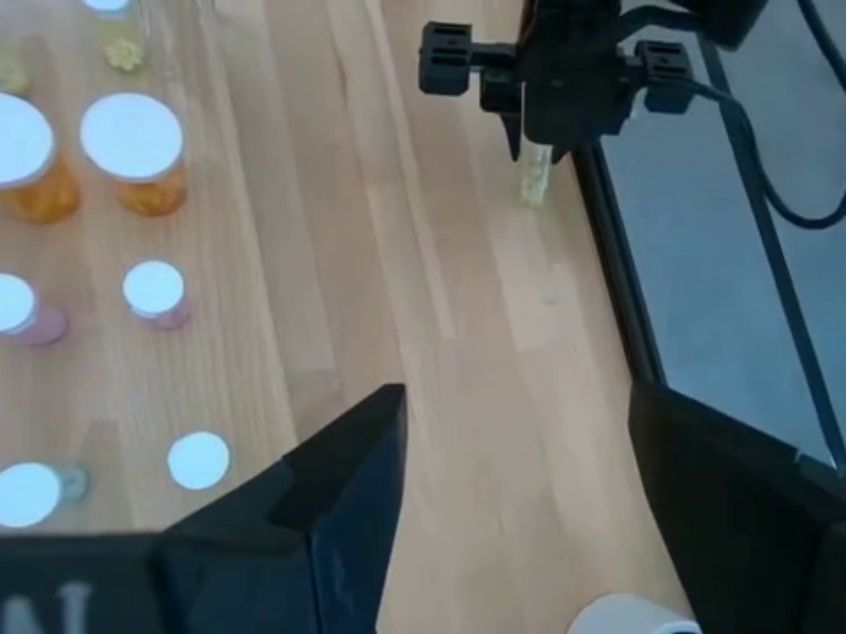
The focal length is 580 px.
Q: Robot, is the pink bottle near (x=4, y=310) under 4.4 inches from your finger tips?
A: No.
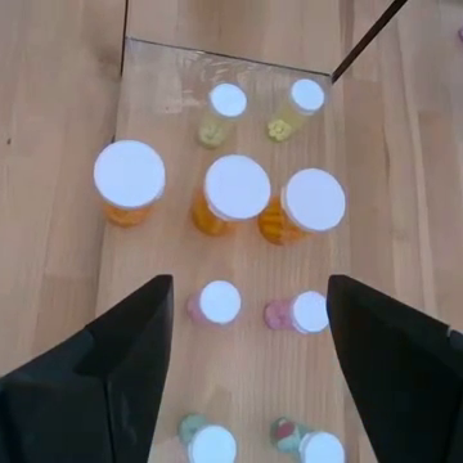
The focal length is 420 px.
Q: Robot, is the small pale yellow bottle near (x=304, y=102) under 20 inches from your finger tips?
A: Yes.
